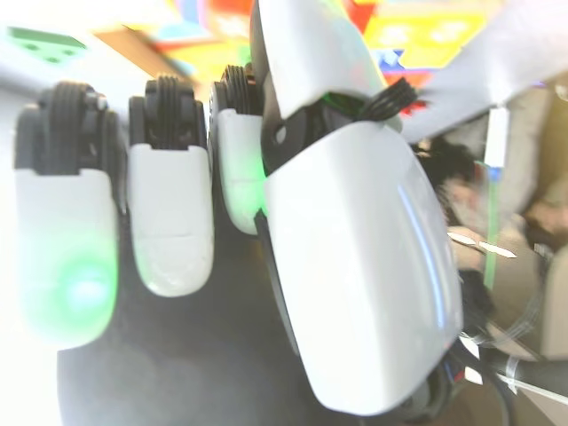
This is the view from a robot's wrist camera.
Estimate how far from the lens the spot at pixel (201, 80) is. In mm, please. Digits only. 309
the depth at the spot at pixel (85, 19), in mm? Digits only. 135
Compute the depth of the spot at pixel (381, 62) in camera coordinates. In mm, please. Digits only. 209
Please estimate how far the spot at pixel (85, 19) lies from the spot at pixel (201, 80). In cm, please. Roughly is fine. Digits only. 18
